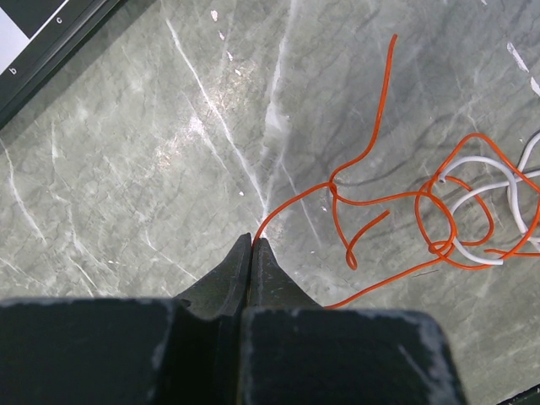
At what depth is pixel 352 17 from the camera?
0.163 m

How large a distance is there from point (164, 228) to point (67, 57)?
0.107 meters

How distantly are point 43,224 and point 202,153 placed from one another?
4.62 inches

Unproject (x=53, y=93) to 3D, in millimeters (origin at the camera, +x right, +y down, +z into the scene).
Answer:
(-121, -62, 183)

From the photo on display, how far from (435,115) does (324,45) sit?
7.0 centimetres

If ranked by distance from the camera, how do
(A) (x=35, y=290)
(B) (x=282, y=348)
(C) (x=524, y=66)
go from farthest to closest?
(A) (x=35, y=290), (C) (x=524, y=66), (B) (x=282, y=348)

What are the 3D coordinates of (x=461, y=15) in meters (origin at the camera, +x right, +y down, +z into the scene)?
(0.094, -0.093, 0.160)

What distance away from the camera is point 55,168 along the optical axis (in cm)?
19.8

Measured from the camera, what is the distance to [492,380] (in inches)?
9.22

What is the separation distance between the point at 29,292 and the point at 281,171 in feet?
0.649

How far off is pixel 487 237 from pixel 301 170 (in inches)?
4.73

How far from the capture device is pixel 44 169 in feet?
0.651

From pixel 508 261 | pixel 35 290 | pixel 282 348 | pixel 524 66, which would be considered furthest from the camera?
pixel 35 290

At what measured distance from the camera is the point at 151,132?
188 millimetres

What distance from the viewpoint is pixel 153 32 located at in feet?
0.557

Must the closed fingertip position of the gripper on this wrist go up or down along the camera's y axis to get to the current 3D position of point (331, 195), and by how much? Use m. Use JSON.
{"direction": "up", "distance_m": 0.023}

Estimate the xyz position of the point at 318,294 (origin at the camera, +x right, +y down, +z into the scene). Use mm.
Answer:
(33, 60, 218)

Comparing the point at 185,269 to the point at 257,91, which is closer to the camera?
the point at 257,91

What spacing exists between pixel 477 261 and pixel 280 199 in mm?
127

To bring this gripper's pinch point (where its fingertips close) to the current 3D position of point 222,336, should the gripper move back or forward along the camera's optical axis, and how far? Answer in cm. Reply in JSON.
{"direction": "back", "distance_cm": 10.0}

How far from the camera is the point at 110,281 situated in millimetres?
223

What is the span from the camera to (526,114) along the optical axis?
6.82 inches

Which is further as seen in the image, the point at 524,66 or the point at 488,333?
the point at 488,333

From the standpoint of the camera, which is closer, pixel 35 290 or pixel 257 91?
pixel 257 91

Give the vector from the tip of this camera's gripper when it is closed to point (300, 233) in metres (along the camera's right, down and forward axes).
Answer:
(0.026, 0.000, 0.054)

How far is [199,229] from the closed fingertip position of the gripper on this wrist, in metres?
0.068

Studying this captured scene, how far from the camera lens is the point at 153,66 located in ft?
0.576
